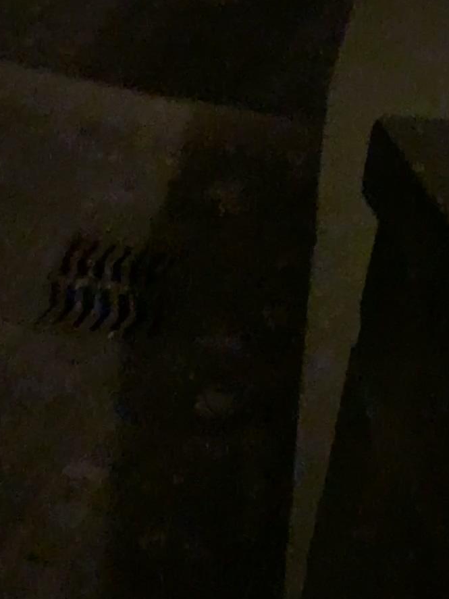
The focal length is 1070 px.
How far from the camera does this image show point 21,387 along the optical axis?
114 inches

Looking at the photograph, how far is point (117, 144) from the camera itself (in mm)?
3937

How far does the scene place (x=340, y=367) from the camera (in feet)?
8.71

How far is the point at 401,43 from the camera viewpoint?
3.99 meters

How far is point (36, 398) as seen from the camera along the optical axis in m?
2.87

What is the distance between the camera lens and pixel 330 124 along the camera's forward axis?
3506 mm

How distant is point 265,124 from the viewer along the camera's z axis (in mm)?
4191

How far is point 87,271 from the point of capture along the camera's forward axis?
334cm

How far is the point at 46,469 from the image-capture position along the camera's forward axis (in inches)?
104
